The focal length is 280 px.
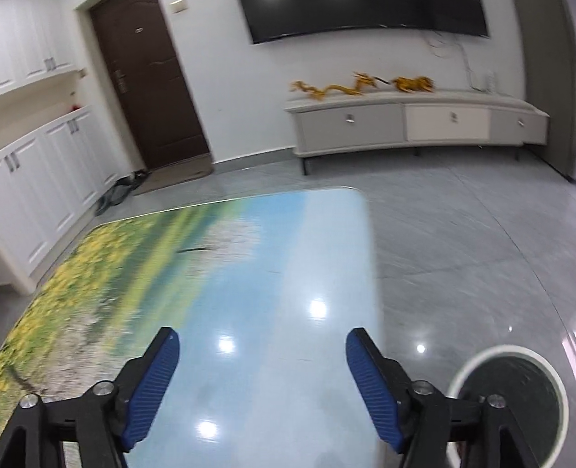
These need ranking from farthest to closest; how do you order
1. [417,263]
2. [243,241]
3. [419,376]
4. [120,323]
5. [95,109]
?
[95,109], [417,263], [419,376], [243,241], [120,323]

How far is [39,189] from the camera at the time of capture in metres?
1.37

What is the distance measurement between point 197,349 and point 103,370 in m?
0.12

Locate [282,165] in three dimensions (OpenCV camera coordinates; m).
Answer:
(-0.035, -0.454, 1.821)

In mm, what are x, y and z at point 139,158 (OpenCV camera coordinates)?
(-1435, -772, 2425)

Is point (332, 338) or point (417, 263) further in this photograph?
point (417, 263)

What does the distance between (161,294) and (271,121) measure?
1629 millimetres

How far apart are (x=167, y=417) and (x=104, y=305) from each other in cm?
20.9

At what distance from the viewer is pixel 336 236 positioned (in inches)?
12.96

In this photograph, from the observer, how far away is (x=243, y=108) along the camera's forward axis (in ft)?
5.49

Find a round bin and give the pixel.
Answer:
(535,405)

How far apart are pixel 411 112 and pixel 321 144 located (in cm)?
55.3

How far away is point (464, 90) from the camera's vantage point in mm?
1443

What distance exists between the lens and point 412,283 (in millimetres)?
832

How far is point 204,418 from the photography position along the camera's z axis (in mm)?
178

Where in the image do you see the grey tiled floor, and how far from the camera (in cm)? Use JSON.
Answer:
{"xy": [473, 252], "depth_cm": 87.9}

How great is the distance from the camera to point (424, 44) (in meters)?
1.31

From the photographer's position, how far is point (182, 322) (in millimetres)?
266

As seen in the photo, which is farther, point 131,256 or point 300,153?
point 300,153
